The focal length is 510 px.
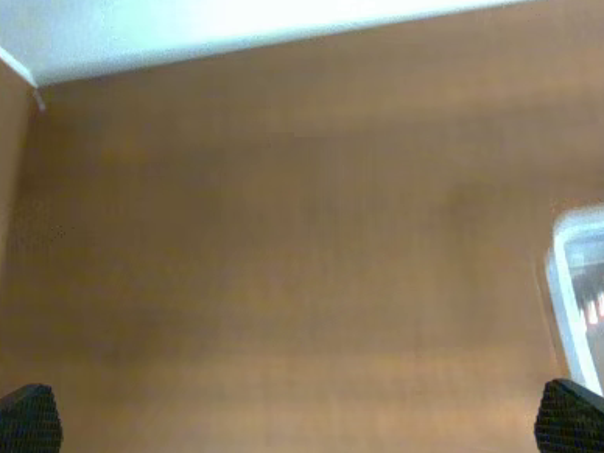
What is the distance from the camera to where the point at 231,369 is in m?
0.55

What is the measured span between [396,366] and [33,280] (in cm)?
46.9

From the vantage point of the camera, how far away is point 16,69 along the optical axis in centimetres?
74.2

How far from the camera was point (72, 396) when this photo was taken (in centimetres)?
58.7

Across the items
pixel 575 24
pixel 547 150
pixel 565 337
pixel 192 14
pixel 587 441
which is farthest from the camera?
pixel 192 14

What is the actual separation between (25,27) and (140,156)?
22.8 cm

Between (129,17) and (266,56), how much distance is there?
182mm

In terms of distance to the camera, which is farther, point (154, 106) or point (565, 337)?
point (154, 106)

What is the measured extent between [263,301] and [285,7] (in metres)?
0.36

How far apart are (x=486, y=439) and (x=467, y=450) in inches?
0.81

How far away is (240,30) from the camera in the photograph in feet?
2.20

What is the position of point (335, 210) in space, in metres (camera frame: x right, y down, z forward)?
(0.039, -0.018, 0.586)

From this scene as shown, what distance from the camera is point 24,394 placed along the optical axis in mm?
86

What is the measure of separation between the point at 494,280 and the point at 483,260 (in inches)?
0.94

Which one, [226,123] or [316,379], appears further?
[226,123]

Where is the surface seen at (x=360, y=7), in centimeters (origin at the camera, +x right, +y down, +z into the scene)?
(7.3, -27.4, 63.1)

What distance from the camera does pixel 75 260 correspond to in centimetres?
64.6

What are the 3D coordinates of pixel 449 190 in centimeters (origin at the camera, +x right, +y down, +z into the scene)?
(16.4, -4.0, 56.2)

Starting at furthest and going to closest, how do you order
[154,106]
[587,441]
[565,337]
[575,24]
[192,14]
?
1. [154,106]
2. [192,14]
3. [575,24]
4. [565,337]
5. [587,441]

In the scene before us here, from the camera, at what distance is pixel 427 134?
59.0cm

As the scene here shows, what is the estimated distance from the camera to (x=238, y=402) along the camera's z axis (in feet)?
1.77

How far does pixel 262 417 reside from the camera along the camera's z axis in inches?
20.85
